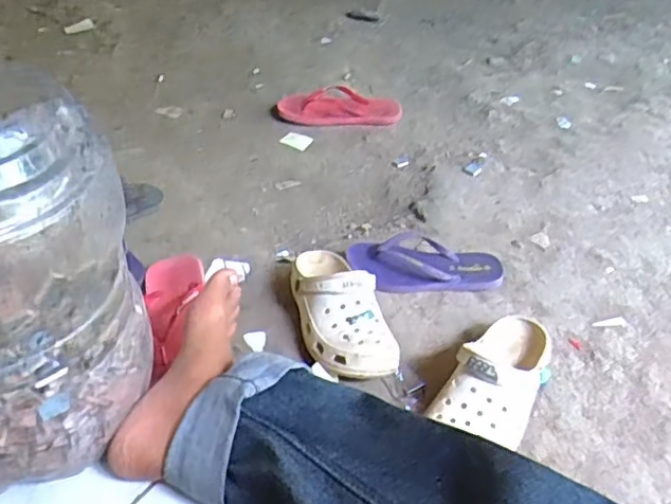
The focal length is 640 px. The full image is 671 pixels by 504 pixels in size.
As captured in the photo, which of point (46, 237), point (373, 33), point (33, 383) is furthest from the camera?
point (373, 33)

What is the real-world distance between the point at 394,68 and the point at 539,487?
133.0 centimetres

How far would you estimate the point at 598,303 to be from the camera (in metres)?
0.920

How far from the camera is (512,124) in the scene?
53.14 inches

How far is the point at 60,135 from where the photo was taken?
0.438m

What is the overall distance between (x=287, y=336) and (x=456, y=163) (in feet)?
1.820

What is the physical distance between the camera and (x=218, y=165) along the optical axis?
1269 mm

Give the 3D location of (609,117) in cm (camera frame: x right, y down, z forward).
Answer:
(58.6, -28.9, 135.9)

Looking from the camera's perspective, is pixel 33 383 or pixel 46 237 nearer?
pixel 46 237

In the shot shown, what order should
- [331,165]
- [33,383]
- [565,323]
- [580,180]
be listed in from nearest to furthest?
[33,383] < [565,323] < [580,180] < [331,165]

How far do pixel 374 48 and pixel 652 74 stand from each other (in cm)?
69.0

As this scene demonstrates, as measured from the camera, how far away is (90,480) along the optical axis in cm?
59.2

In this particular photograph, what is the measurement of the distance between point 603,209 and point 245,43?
0.977 m

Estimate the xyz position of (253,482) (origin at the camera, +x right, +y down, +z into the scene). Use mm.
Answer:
(-66, 185, 511)

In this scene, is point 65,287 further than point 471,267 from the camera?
No

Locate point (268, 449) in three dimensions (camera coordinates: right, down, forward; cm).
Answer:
(-5.4, 15.7, 50.6)

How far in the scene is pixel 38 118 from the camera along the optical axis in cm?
42.3

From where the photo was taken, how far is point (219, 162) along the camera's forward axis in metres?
1.281

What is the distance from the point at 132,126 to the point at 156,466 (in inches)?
37.65

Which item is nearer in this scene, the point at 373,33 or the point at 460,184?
the point at 460,184

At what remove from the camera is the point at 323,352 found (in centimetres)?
77.6

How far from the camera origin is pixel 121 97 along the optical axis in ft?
4.885

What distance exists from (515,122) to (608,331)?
2.036ft
